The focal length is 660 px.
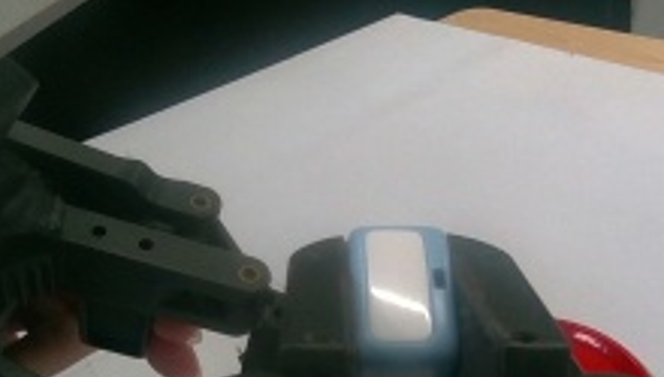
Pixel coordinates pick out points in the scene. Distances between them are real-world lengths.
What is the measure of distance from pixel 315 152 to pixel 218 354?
17.8 cm

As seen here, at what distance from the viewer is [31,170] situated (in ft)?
0.443

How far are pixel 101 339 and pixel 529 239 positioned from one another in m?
0.215

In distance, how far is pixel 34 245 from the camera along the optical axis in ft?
0.426

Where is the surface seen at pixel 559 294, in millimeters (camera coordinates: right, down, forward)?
(97, 45, 275)

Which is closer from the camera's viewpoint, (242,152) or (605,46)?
(242,152)

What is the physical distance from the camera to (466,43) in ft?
1.778

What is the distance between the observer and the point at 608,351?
0.224m

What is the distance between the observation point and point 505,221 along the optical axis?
32.7 cm

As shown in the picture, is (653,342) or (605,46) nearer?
(653,342)

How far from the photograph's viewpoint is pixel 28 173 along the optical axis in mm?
133

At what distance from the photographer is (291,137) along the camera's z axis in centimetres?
45.1

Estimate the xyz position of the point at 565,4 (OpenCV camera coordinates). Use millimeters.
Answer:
(436, -340, 1257)

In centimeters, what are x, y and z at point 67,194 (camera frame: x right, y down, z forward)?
(-5.9, 0.2, 14.6)

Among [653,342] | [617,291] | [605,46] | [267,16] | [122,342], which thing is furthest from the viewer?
[267,16]

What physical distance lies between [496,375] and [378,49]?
0.507 metres

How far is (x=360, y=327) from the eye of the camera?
0.086 meters

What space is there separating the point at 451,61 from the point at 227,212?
230 millimetres

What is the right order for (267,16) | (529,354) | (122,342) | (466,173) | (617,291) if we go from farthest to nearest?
1. (267,16)
2. (466,173)
3. (617,291)
4. (122,342)
5. (529,354)

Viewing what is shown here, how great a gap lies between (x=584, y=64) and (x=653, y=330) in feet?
0.885

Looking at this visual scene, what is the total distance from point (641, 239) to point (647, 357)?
0.074 m

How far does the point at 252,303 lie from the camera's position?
0.137m

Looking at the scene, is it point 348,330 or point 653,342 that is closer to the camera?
point 348,330
